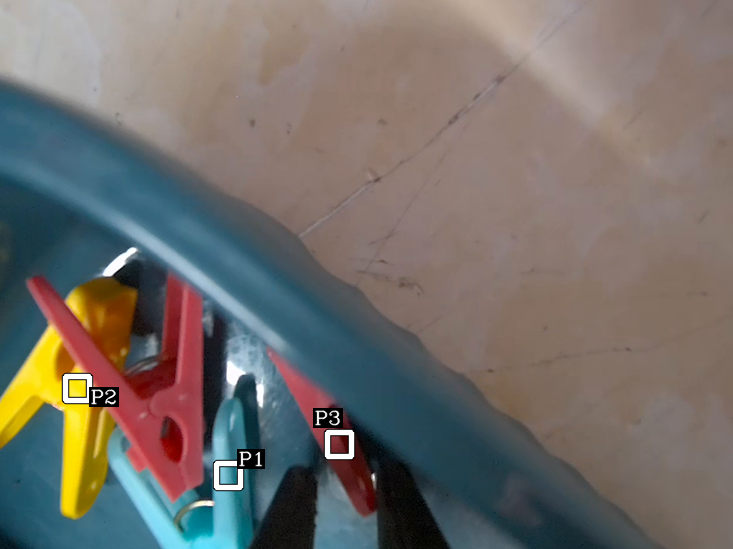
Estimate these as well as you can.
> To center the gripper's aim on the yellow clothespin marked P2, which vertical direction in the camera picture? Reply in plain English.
To point straight at the yellow clothespin marked P2, the robot's hand shifts in its camera picture up.
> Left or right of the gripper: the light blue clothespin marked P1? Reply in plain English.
In this image, the light blue clothespin marked P1 sits on the gripper's left.
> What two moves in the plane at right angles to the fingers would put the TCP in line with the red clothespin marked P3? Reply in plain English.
The alignment correction needed for the red clothespin marked P3 in the gripper frame is 0.1 centimeters to the left and 1.7 centimeters up.
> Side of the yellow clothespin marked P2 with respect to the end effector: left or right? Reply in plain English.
For alignment with the yellow clothespin marked P2, the direction of travel is left.
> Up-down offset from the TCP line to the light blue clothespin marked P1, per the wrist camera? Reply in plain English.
In the gripper's frame, the light blue clothespin marked P1 sits relative to its pointing line, up or down, at 0.4 centimeters up.
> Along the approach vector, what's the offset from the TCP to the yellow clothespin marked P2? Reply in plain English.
Measured along the approach axis, the fingertips are short of the yellow clothespin marked P2 by 0.6 centimeters.
